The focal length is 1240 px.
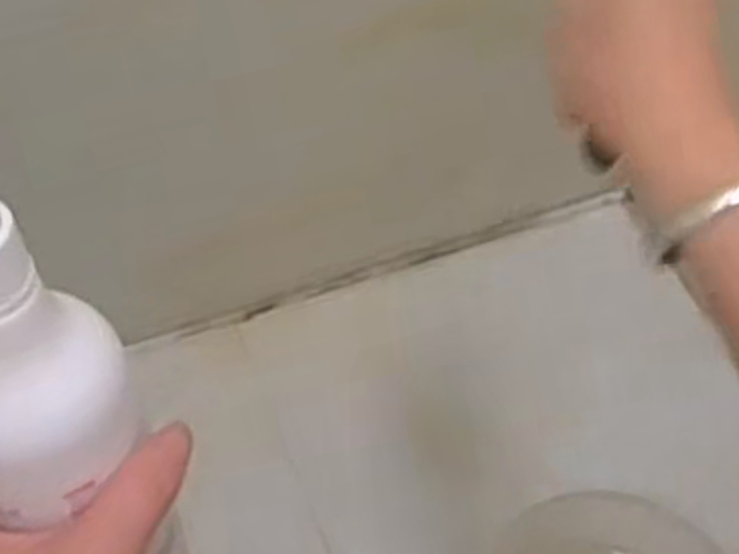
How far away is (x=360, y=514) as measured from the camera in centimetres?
98.5

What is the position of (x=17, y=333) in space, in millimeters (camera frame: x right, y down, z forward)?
(-106, 17, 367)

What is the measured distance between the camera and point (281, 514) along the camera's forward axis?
96.3cm

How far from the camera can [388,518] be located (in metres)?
0.988

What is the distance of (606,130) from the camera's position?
1.536ft

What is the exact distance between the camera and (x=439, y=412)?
3.419 feet

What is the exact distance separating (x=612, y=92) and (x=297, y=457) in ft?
1.944

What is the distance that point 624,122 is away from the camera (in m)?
0.459

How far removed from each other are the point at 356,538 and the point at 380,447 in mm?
84

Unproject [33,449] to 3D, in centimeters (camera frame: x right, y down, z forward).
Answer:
(-10.6, 5.4, 38.3)

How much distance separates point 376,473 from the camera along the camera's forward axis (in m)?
1.008

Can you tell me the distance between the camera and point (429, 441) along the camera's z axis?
104.2cm

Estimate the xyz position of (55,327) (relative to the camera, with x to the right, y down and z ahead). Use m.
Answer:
(-0.096, 0.016, 0.375)

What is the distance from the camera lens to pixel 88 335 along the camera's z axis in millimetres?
385
